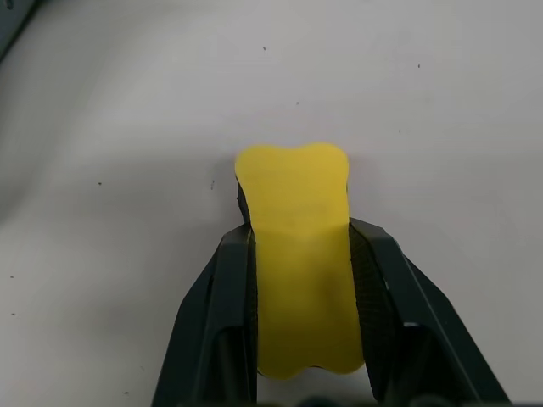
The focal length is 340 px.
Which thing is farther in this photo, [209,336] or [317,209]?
[317,209]

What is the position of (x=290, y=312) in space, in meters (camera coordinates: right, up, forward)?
(0.006, -0.028, 0.087)

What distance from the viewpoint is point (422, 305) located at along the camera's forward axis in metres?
0.063

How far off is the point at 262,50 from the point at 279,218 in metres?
0.079

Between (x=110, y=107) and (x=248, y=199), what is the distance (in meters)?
0.069

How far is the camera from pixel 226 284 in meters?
0.068

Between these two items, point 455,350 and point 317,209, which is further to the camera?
point 317,209

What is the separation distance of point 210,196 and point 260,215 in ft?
0.089

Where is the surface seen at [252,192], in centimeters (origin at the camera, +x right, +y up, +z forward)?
(-0.4, 0.3, 9.7)

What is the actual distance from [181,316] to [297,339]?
3.4 centimetres

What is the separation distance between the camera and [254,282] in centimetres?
8.1

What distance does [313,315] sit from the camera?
8.7 centimetres

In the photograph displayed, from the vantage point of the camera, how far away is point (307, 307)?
0.087m

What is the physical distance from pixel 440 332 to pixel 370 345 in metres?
0.018

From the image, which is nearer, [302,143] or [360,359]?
[360,359]

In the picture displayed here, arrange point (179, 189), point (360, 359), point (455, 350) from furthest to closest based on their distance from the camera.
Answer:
point (179, 189) > point (360, 359) > point (455, 350)

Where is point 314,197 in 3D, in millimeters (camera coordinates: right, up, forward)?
(13, 1, 96)

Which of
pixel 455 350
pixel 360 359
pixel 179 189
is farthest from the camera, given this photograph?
pixel 179 189

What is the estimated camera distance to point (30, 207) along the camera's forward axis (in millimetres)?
108

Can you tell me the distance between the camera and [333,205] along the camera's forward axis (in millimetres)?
96

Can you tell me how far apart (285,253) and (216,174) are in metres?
0.042

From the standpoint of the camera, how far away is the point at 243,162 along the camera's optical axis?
10.0 centimetres

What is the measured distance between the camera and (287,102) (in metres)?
0.128
